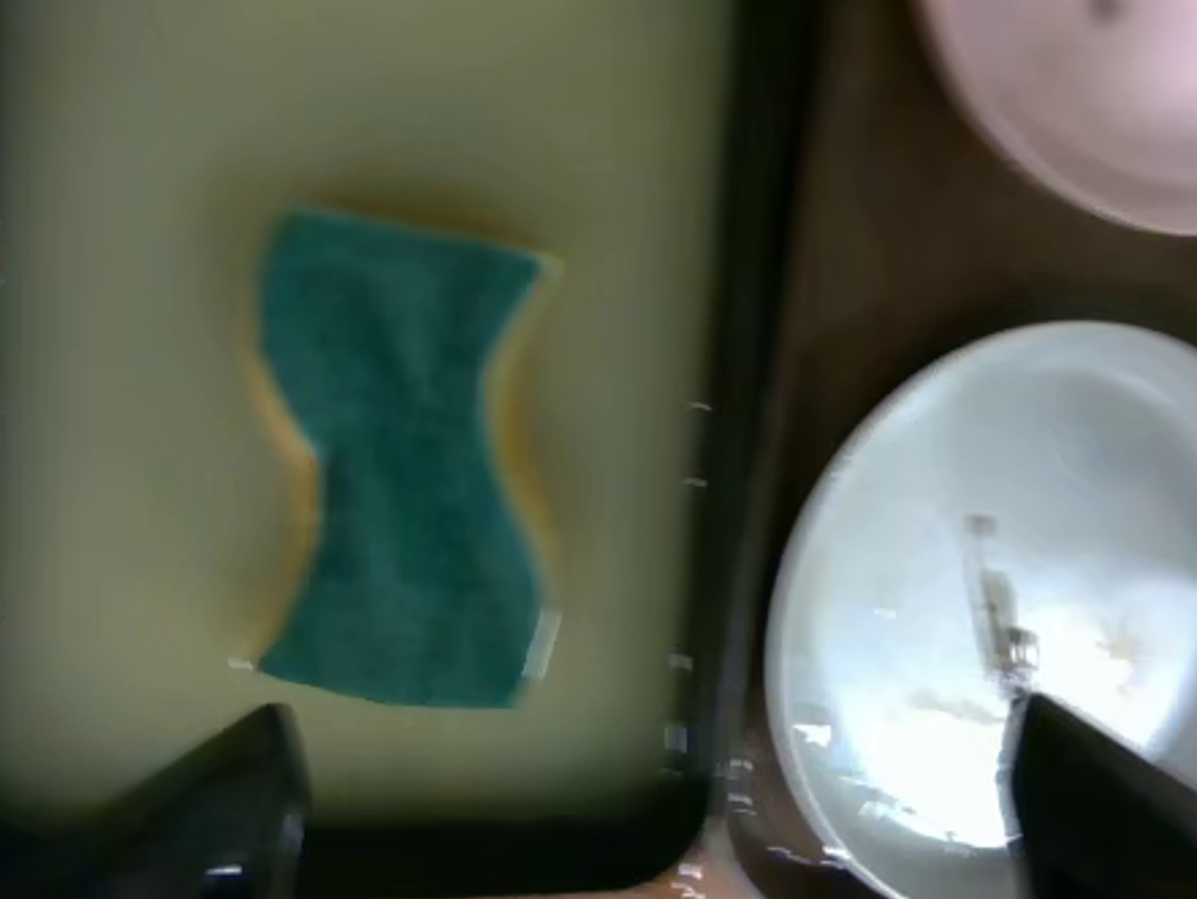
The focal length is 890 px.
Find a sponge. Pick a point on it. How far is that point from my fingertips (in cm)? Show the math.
Where the fingertips would meet: pixel (653, 748), depth ≈ 9.5 cm
Sponge: pixel (394, 302), depth ≈ 21.3 cm
Forward = object depth − fingertip depth = 21.3 − 9.5 = 11.8 cm
Right of the fingertips ≈ -6.4 cm
Down from the fingertips ≈ -6.6 cm
Straight-line distance = √(forward² + right² + down²) = √(11.8² + (-6.4)² + (-6.6)²) = 15.0 cm
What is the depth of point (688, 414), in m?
0.252
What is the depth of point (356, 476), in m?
0.221
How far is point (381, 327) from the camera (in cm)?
21.3
